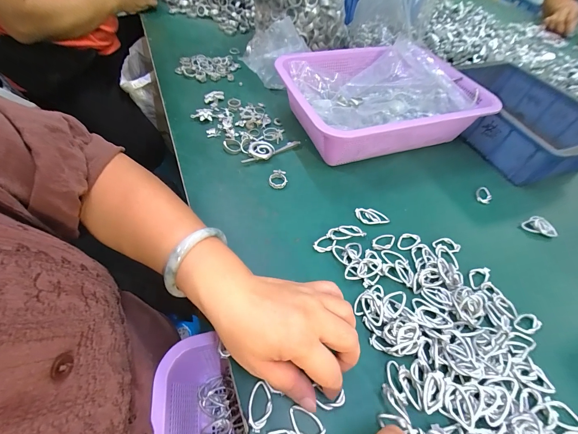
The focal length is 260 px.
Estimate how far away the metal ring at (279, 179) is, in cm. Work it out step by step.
Edges: (278, 169), (278, 189)
Physical size ~ 2.8 cm
Size in the image = 189 - 169 = 20 px
Distance from the camera = focal length * physical size / size in the image = 260 * 2.8 / 20 = 36.4 cm
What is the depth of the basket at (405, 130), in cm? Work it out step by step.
Edges: (307, 135), (497, 96)
Physical size ~ 31.6 cm
Size in the image = sqrt((497 - 307)**2 + (135 - 96)**2) = 194 px
Distance from the camera = focal length * physical size / size in the image = 260 * 31.6 / 194 = 42.4 cm
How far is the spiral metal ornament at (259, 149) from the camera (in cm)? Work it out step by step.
Edges: (247, 150), (274, 150)
Physical size ~ 4.2 cm
Size in the image = 274 - 247 = 27 px
Distance from the camera = focal length * physical size / size in the image = 260 * 4.2 / 27 = 40.4 cm
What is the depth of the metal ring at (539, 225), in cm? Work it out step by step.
Edges: (520, 224), (558, 234)
Physical size ~ 5.2 cm
Size in the image = sqrt((558 - 520)**2 + (234 - 224)**2) = 39 px
Distance from the camera = focal length * physical size / size in the image = 260 * 5.2 / 39 = 34.7 cm
